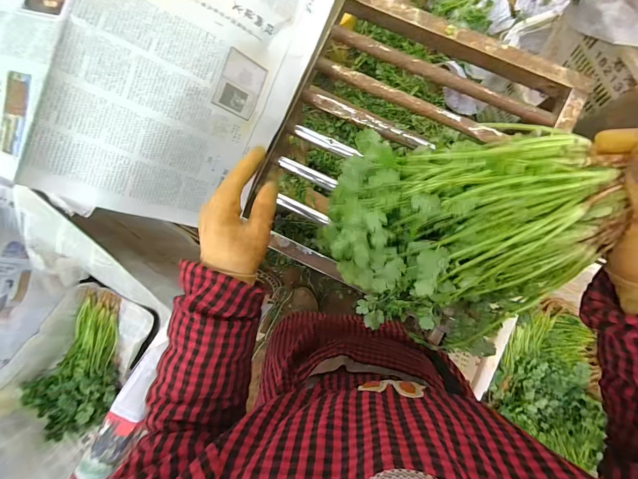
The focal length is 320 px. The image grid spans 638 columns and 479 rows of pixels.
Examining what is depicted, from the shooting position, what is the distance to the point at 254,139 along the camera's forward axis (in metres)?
0.467

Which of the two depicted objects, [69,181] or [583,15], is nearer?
[69,181]

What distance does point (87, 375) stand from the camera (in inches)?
27.20

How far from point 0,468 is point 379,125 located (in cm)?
93.8

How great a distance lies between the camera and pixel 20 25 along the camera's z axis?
1.216 feet

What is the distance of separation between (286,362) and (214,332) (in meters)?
0.271

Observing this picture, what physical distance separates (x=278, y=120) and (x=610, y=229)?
1.324 ft

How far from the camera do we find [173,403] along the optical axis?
0.310 metres

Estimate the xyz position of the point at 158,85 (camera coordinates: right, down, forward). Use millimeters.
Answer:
(-195, -187, 385)

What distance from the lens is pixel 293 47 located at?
1.451ft

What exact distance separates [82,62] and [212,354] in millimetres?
361

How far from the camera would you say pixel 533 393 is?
2.798ft

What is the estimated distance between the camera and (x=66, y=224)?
48.6cm

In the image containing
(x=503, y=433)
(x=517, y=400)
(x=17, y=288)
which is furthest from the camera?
(x=517, y=400)

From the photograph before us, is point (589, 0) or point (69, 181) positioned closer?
point (69, 181)

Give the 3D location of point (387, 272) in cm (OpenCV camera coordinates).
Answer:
(7.3, 3.6, 33.6)

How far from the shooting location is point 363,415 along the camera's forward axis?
0.903 feet

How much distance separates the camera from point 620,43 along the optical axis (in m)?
0.636

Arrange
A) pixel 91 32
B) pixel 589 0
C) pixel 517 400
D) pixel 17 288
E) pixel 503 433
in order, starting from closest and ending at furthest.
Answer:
pixel 503 433
pixel 91 32
pixel 17 288
pixel 589 0
pixel 517 400

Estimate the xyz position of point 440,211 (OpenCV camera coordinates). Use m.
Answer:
(0.106, -0.024, 0.276)

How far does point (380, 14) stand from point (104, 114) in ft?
1.476

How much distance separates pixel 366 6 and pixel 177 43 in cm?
32.4

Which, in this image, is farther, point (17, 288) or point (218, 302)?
point (17, 288)
